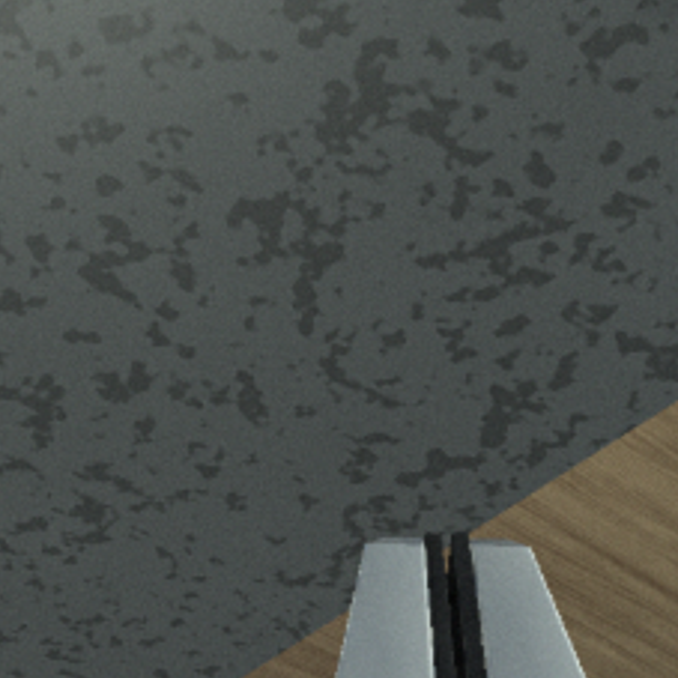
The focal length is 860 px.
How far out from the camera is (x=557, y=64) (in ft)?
0.583

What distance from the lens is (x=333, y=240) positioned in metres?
0.215

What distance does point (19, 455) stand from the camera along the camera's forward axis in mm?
280

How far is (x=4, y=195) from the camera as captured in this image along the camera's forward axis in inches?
8.23

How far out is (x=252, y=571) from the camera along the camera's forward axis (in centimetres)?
31.9

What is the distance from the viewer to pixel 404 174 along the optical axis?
0.656 feet

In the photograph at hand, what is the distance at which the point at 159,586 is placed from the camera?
0.328 m
